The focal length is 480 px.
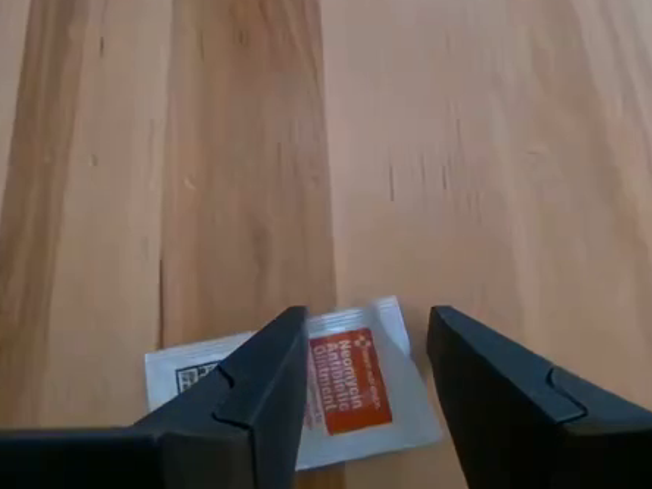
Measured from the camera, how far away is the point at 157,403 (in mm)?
105

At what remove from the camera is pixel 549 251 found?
0.359 ft

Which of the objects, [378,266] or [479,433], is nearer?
[479,433]

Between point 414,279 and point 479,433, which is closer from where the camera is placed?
point 479,433

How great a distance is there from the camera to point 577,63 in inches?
4.80

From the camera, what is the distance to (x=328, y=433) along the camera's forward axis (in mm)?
102

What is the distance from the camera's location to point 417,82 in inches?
4.86

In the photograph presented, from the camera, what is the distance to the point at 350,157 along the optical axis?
11.9cm

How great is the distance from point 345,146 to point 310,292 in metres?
0.038

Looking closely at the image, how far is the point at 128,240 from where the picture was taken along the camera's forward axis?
0.117m

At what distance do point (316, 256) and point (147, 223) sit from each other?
4.3cm

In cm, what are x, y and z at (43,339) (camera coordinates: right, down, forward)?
(-6.7, 2.3, 11.2)

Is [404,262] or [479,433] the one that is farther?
[404,262]

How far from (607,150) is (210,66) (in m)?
0.104

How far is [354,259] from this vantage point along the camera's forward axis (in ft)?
0.368

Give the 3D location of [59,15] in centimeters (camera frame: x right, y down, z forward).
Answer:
(-7.7, -6.6, 13.7)

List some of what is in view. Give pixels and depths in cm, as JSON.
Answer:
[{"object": "orange label", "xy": [348, 382], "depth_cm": 10.5}]

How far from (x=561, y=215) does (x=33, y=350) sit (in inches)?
5.07
